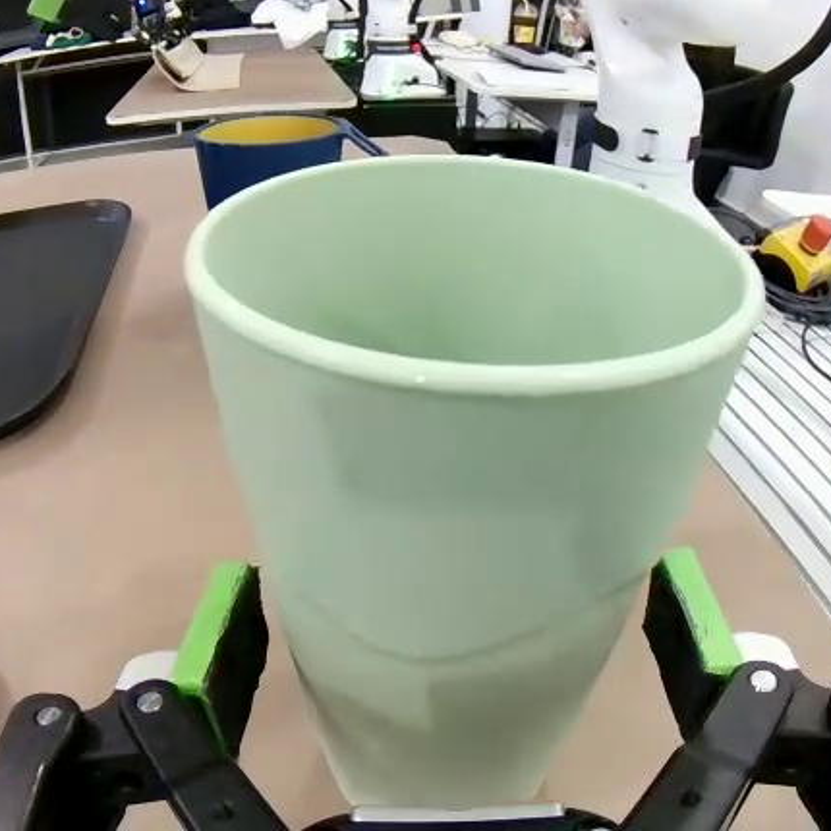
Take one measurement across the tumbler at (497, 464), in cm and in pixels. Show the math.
Actual size ≈ 6.8 cm
Opposite edges: (256, 525), (721, 408)
Size in the image = sqrt((721 - 256)^2 + (525 - 408)^2) = 479 px
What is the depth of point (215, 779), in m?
0.08
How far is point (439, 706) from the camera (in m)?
0.11
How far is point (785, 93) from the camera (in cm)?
223.0
